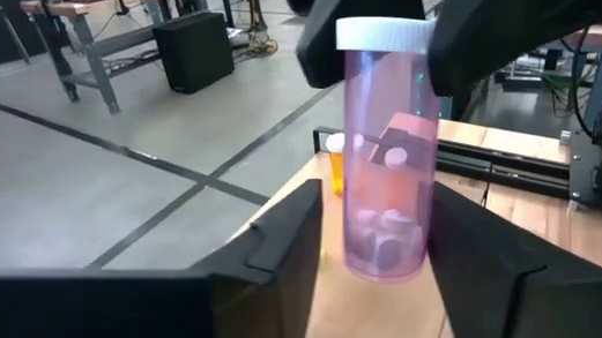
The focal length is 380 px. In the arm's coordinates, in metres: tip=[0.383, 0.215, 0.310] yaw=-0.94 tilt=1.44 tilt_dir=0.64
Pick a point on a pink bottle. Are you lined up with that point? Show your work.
Pink bottle: pixel (385, 148)
Going straight down, the gripper lands at: (378, 198)
Error right in the image ~ 0.002 m
Error up in the image ~ -0.013 m (measured in the arm's xy plane; from this camera angle, the point appears above the landing spot)
Image right, in the arm's axes = (cos(yaw), sin(yaw)) = (cos(-0.94), sin(-0.94)) = (0.590, -0.808)
Image up, in the arm's axes = (-sin(yaw), cos(yaw)) = (0.808, 0.590)
Move = error right * image right + error up * image up = 0.002 * (0.590, -0.808) + (-0.013) * (0.808, 0.590) = (-0.009, -0.009) m
New position = tip + move = (0.383, 0.215) + (-0.009, -0.009) = (0.374, 0.206) m
Length of the move = sqrt((-0.009)**2 + (-0.009)**2) = 0.013 m
Lined up (within 0.02 m)? 0.013 < 0.02, so yes
